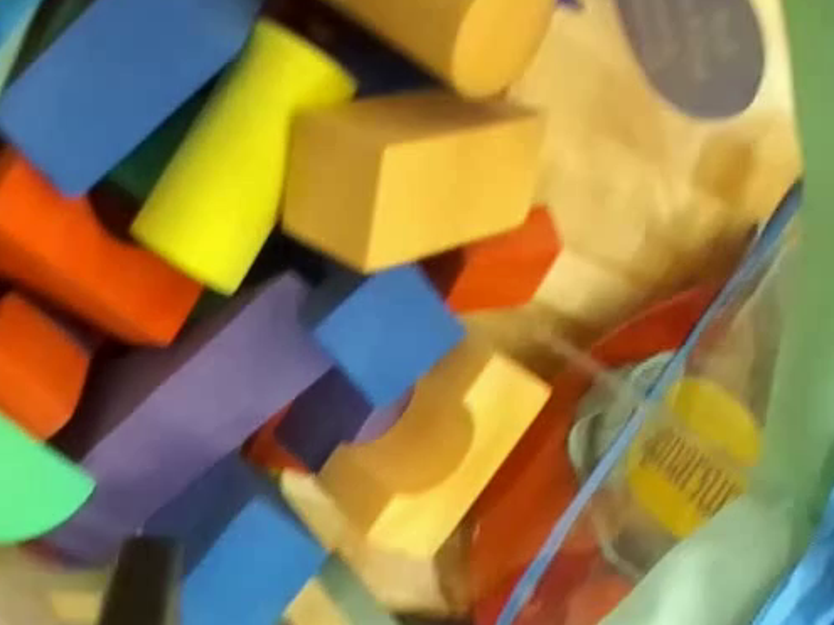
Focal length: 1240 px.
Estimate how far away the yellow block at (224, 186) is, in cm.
36.4
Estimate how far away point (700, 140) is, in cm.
58.6
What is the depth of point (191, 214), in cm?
37.4
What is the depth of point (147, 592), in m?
0.139
